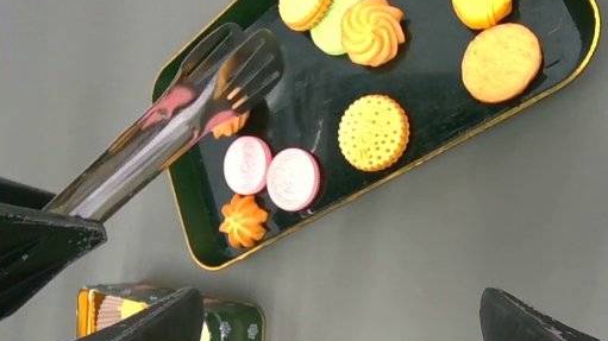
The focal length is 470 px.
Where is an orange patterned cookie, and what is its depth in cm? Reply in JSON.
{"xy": [371, 29], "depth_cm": 28.8}
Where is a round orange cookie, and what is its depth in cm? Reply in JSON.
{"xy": [503, 56], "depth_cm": 25.4}
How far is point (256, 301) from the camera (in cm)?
36.4
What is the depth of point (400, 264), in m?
0.300
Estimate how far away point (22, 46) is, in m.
0.574
